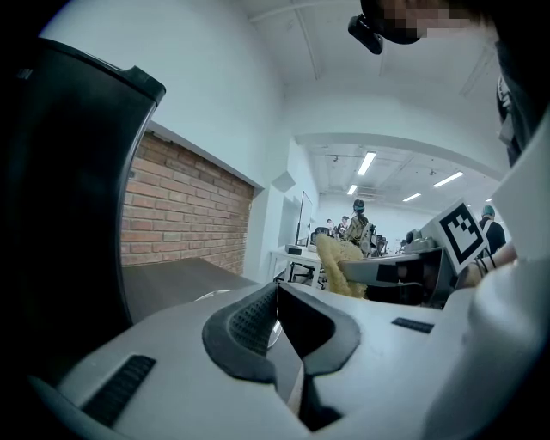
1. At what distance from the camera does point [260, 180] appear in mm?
1268
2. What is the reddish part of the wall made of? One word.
Brick
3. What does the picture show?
A fisheye view past a gripper's dark jaws into a bright white room with a brick wall section, a yellow cloth-like item and people in the background.
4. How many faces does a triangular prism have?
Five faces
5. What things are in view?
Gripper jaws, a tall black object, a brick wall, a yellow cloth-like item, a black-and-white square marker, ceiling lights, tables and people.
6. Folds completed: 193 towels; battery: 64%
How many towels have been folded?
193 towels have been folded.
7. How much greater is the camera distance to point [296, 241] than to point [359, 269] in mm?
2020
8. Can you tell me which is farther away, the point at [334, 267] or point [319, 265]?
point [319, 265]
